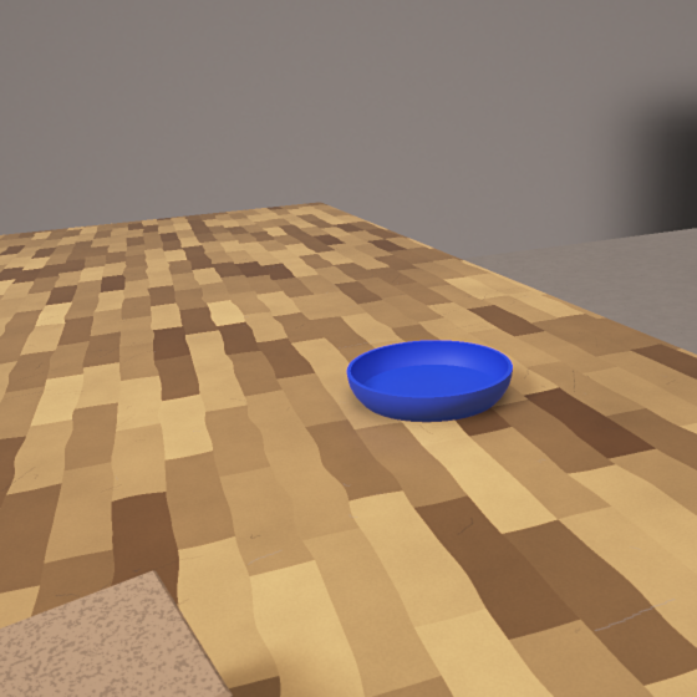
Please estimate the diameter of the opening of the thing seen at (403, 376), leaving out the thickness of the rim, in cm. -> 7.5 centimetres
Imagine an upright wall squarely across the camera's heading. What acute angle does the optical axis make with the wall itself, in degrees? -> 72°
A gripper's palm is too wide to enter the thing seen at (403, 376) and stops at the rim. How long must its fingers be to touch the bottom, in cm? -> 1.2 centimetres
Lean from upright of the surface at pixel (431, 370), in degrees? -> 89°
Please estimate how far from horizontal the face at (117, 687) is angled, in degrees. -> 0°
